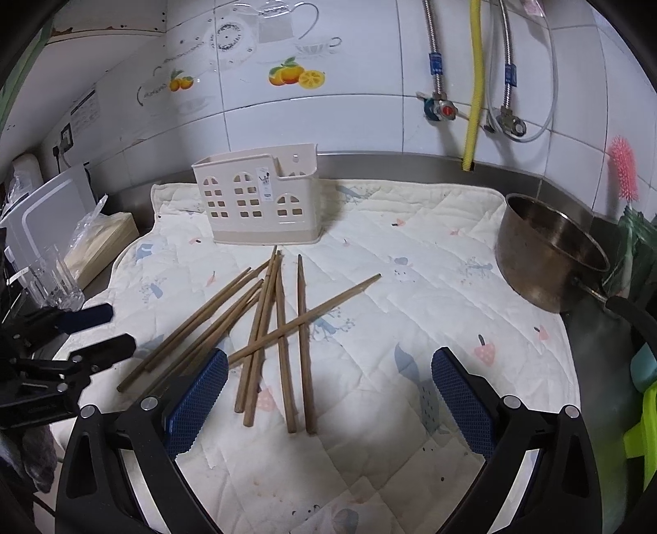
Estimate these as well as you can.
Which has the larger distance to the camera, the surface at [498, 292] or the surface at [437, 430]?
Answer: the surface at [498, 292]
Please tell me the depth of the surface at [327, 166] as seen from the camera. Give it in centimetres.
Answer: 41.5 cm
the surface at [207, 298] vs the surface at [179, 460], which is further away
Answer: the surface at [207, 298]
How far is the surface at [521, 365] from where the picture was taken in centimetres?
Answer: 18.6 cm
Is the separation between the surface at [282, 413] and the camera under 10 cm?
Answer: nope
